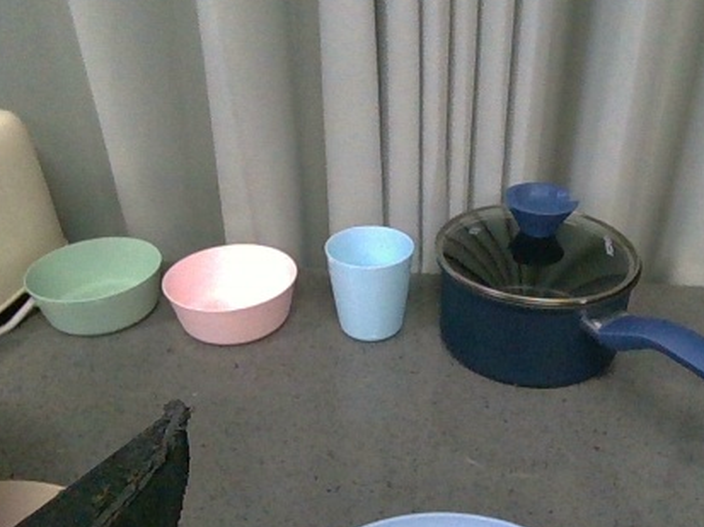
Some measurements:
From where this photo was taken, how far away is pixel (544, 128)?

624 millimetres

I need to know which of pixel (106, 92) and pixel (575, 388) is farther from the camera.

Pixel (106, 92)

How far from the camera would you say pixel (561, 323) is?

498 millimetres

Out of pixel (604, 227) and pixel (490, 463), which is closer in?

Pixel (490, 463)

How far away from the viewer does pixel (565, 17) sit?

582 millimetres

